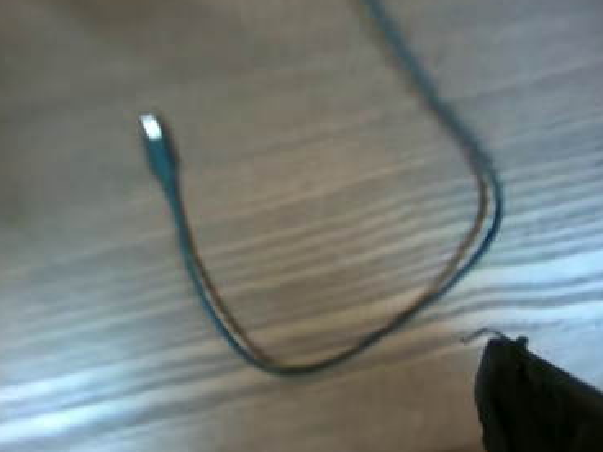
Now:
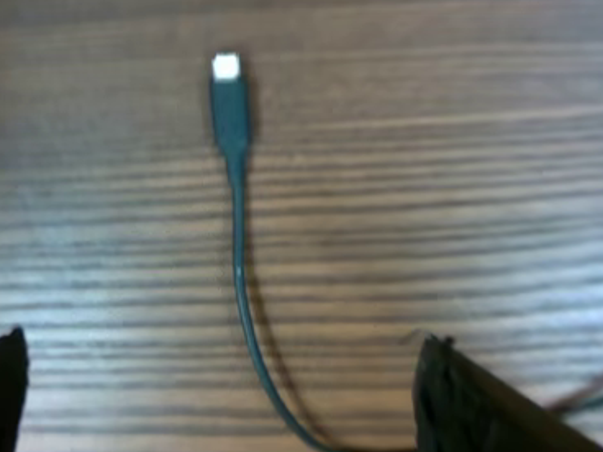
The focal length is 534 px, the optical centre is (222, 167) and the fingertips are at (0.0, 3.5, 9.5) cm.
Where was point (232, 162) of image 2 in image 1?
[167, 185]
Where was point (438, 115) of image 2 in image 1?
[286, 135]
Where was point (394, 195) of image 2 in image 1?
[273, 189]
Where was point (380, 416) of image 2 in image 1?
[304, 340]
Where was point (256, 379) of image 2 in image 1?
[215, 331]
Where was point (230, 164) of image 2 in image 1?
[166, 187]
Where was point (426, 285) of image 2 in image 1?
[308, 241]
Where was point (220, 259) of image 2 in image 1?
[173, 252]
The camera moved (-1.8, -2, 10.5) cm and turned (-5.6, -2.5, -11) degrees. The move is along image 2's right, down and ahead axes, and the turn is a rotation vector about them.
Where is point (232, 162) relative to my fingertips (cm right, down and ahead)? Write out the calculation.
In image 1: (167, 185)
Lens distortion: small
With the camera's turn undone = (167, 185) rotated by (5.6, 2.5, 11) degrees = (193, 124)
Disparity in x = 193 - 232 = -39 px
Pixels from centre = 193 - 222 = -29 px
Depth = (focal length * move right - pixels from centre * move ahead) / disparity = (534 * (-1.8) - (-29) * 10.5) / (-39) = (-961.2 - (-304.5)) / (-39) = -656.7 / (-39) = 16.8 cm
Right of the camera = (x - centre x) * depth / focal length = (232 - 222) * 16.8 / 534 = 0.3 cm
Down from the camera = (y - centre y) * depth / focal length = (162 - 167) * 16.8 / 534 = -0.2 cm
From the fingertips = (right, down, depth) - fingertips = (0.3, -0.2, 16.8) - (0.0, 3.5, 9.5) = (0.3, -3.7, 7.3) cm
Would closing now pinch that exact spot? no
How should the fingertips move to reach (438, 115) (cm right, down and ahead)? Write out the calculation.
In image 1: (286, 135)
Lens distortion: small
With the camera's turn undone = (286, 135) rotated by (5.6, 2.5, 11) degrees = (320, 97)
Disparity in x = 320 - 438 = -118 px
Pixels from centre = 320 - 222 = 98 px
Depth = (focal length * move right - pixels from centre * move ahead) / disparity = (534 * (-1.8) - 98 * 10.5) / (-118) = (-961.2 - 1029) / (-118) = -1990.2 / (-118) = 16.9 cm
Right of the camera = (x - centre x) * depth / focal length = (438 - 222) * 16.9 / 534 = 6.8 cm
Down from the camera = (y - centre y) * depth / focal length = (115 - 167) * 16.9 / 534 = -1.6 cm
From the fingertips = (right, down, depth) - fingertips = (6.8, -1.6, 16.9) - (0.0, 3.5, 9.5) = (6.8, -5.1, 7.4) cm
Would closing now pinch that exact spot? no
